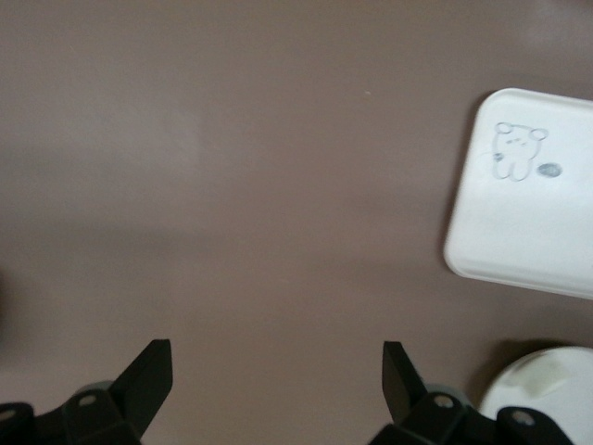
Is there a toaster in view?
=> Nope.
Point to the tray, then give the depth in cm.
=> (529, 195), 42 centimeters
